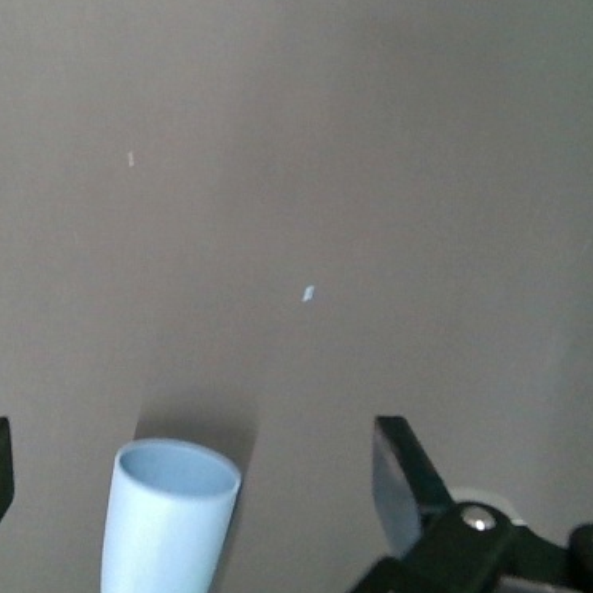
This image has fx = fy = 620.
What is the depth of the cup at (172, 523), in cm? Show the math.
True span ≈ 7.0 cm
Endpoints: (107, 515), (226, 531)
Apparent span = √((226 − 107)² + (531 − 515)²) = 120 px
Distance from the camera = focal length × true span ÷ apparent span = 620 × 7.0 ÷ 120 = 36.2 cm
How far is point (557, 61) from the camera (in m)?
0.483
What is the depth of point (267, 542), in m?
0.427
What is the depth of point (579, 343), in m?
0.470
